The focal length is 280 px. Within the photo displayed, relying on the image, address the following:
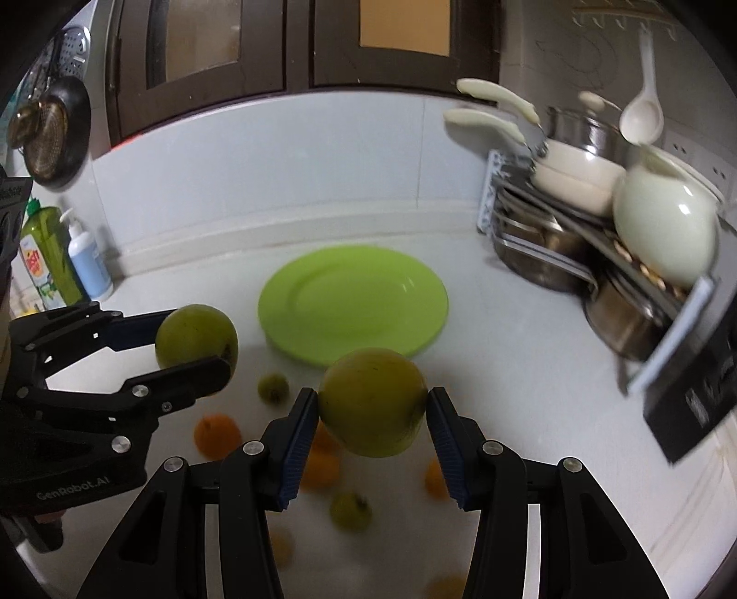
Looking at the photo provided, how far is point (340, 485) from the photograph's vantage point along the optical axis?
186 mm

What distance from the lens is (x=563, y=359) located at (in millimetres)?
281

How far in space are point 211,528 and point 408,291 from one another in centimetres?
32.9

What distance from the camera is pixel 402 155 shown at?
0.413 metres

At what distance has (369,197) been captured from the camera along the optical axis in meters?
0.456

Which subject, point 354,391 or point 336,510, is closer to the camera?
point 354,391

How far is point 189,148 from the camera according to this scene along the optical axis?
318mm

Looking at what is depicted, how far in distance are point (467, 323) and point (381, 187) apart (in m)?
0.276

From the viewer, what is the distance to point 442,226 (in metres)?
0.501

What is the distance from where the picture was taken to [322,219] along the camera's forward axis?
1.471 ft

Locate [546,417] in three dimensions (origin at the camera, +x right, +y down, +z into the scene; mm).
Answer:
(168, 98, 226)

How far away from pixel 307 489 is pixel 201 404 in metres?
0.134

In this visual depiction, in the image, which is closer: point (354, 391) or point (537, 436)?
point (354, 391)

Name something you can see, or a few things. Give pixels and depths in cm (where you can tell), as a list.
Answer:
- pump bottle (88, 262)
- white counter (507, 345): 29.7 cm
- white pot (663, 235)
- green dish soap bottle (44, 258)

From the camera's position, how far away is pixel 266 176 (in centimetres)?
39.0

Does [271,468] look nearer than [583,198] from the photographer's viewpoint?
Yes

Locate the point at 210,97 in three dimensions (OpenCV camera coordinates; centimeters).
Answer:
(-27.9, -37.4, 31.6)

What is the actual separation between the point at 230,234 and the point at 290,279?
0.579 ft
